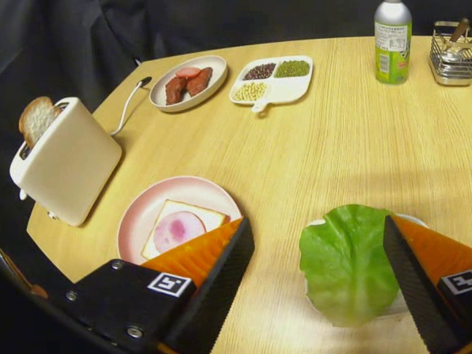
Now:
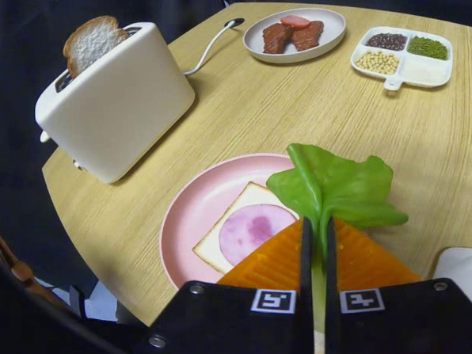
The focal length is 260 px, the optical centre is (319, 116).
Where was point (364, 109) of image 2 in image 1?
[242, 132]
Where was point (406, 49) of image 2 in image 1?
[274, 75]
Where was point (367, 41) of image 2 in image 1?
[244, 76]
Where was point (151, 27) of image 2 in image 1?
[76, 101]
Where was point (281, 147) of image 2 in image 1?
[184, 172]
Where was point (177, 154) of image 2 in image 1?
[119, 195]
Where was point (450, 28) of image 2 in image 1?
[318, 44]
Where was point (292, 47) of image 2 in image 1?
[187, 95]
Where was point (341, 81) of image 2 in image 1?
[225, 114]
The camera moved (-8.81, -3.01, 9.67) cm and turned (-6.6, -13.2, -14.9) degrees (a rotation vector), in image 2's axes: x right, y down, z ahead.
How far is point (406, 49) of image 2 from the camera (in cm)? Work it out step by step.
Same point in image 1: (274, 75)
Lens distortion: too large to triangulate
Depth ≈ 40.3 cm
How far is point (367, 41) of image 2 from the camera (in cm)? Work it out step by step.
Same point in image 1: (244, 76)
Lens distortion: too large to triangulate
Depth ≈ 44.7 cm
